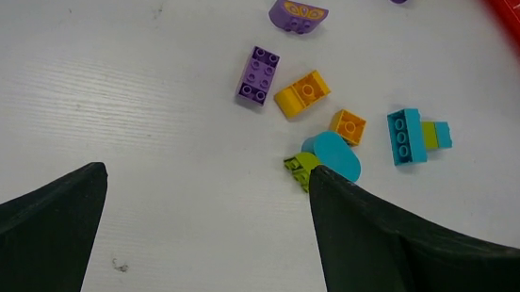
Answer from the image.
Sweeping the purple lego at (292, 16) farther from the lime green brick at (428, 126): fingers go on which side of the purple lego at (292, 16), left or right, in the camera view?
right

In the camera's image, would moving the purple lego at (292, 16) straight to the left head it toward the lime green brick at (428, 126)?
no

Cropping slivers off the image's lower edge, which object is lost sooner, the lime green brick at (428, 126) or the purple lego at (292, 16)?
the lime green brick

